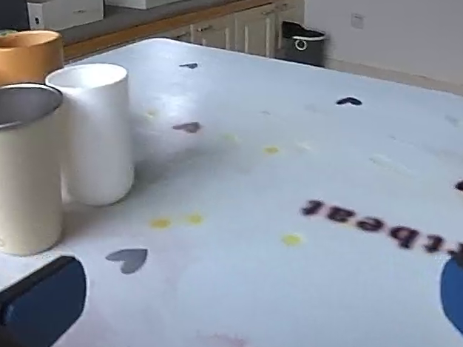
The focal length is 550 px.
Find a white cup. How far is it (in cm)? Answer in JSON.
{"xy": [93, 132], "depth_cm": 38.6}
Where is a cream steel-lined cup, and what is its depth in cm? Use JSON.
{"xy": [7, 169], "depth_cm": 31.6}
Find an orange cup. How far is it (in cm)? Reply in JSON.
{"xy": [23, 54], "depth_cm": 41.2}
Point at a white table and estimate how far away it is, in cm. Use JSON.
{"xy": [293, 313], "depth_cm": 30.9}
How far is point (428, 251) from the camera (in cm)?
36.4
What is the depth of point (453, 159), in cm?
49.8
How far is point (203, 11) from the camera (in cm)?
241.7
